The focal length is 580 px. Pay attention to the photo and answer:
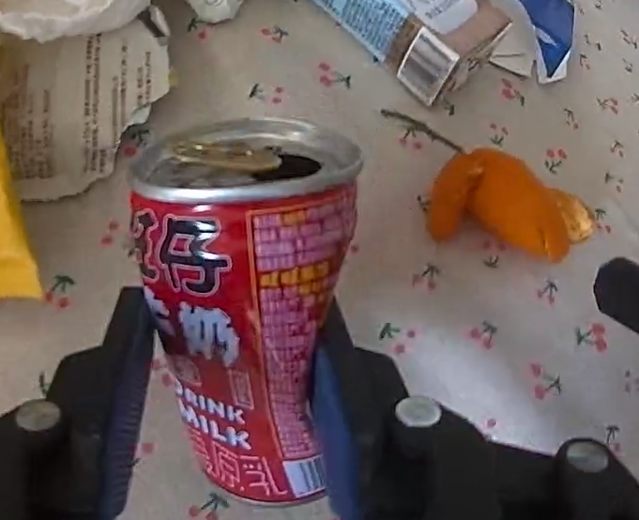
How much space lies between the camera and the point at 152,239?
98 mm

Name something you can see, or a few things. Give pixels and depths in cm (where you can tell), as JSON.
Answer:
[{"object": "torn printed sheet", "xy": [82, 117], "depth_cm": 18.4}, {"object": "torn dark blue box", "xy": [518, 14]}, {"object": "orange peel", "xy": [509, 204], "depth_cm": 20.2}]

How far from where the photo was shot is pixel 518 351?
20.7 centimetres

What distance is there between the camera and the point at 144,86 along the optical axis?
197 millimetres

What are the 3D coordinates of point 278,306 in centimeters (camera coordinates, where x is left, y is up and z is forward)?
(0.7, -0.8, 9.8)

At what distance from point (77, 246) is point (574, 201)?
0.195 meters

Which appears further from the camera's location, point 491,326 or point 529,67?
point 529,67

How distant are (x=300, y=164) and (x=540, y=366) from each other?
0.485 ft

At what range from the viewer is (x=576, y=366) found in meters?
0.211

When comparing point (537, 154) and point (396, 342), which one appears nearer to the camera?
point (396, 342)

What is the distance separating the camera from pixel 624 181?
268 mm

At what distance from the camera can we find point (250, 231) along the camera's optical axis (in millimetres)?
94

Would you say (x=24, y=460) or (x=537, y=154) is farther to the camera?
(x=537, y=154)

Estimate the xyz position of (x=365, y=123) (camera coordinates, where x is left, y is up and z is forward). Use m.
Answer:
(-0.019, 0.055, 0.231)

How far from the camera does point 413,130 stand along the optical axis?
0.238 metres

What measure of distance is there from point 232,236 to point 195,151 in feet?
0.075

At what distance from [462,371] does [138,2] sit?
0.178m

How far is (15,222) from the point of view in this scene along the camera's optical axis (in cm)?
14.4
